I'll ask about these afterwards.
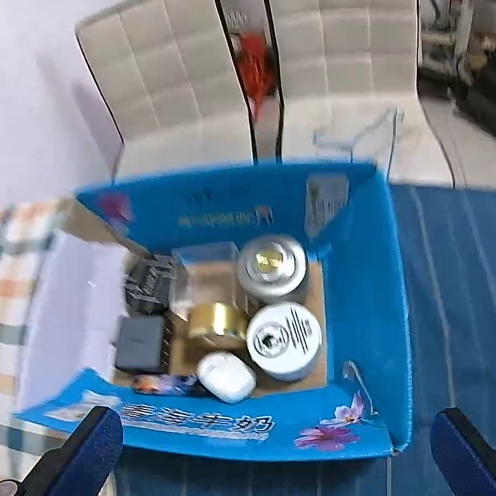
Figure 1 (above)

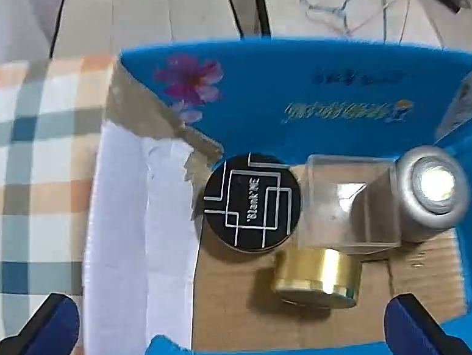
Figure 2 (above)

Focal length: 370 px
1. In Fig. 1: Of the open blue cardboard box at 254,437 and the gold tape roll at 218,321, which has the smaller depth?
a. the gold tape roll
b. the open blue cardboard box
b. the open blue cardboard box
